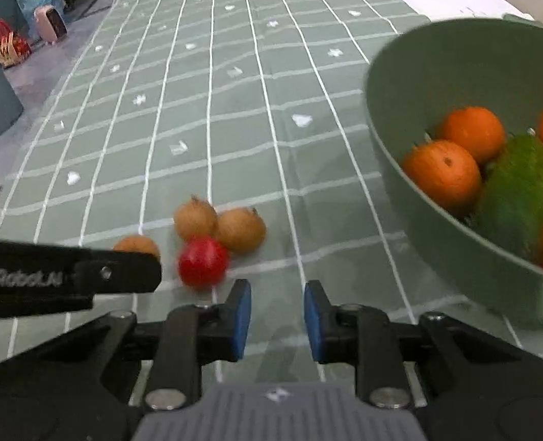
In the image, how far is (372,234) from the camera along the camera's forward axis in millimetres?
209

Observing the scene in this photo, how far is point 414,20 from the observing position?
36.2cm

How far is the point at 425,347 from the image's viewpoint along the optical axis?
0.266 feet

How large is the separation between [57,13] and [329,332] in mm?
2326

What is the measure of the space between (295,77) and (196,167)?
12.5cm

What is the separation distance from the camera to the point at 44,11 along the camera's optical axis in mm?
1627

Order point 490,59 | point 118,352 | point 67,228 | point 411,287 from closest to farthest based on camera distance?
1. point 118,352
2. point 411,287
3. point 490,59
4. point 67,228

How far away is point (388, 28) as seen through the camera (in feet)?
1.167

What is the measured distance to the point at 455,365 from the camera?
2.56 inches

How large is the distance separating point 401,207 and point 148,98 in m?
0.282

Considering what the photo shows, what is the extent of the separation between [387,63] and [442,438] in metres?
0.186

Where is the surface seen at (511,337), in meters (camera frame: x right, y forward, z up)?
(0.118, 0.156, -0.060)

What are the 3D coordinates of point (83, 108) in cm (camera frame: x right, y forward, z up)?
(-20.3, 36.3, 11.8)

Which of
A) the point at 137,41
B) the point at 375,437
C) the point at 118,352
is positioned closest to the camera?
the point at 375,437

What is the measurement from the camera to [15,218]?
27.5 centimetres

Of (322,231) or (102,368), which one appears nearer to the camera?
(102,368)

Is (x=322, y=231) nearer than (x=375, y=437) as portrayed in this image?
No

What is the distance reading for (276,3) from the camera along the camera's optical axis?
44.2cm

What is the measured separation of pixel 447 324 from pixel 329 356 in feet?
0.101

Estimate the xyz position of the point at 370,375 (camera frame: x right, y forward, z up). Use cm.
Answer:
(1.8, 6.6, -2.9)

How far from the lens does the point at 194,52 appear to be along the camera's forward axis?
0.388 m

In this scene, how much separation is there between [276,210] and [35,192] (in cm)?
21.9
